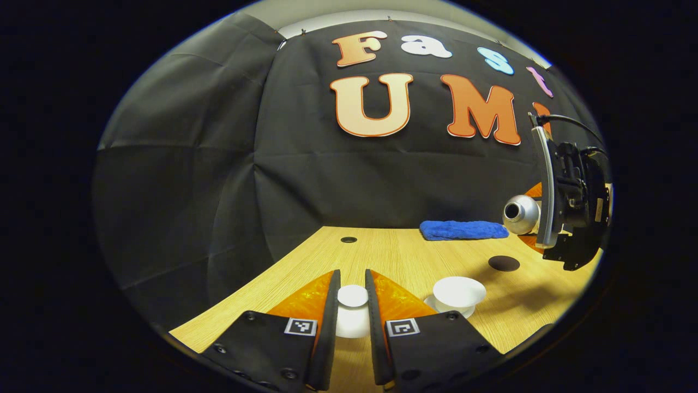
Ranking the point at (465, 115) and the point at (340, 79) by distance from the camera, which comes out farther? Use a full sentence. In terms of distance to the camera, between the point at (465, 115) and the point at (340, 79) the larger belongs to the point at (340, 79).
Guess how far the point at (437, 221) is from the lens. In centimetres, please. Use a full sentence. The distance from the camera to the point at (437, 221) is 62.9 cm.
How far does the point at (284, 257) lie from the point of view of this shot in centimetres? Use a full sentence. The image puts the point at (284, 257) at a depth of 42.3 cm.
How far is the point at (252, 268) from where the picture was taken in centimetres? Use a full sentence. Along the camera's viewing axis, the point at (252, 268) is 57.0 cm out.
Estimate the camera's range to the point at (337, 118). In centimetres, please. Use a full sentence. The image puts the point at (337, 118) at a depth of 61.5 cm.
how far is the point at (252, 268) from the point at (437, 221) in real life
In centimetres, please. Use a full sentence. The 3D distance between the point at (437, 221) and the point at (252, 268) comes to 76.5 cm.
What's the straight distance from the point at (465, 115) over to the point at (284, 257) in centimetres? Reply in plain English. Straight-line distance, the point at (465, 115) to the point at (284, 257): 82.3 cm.
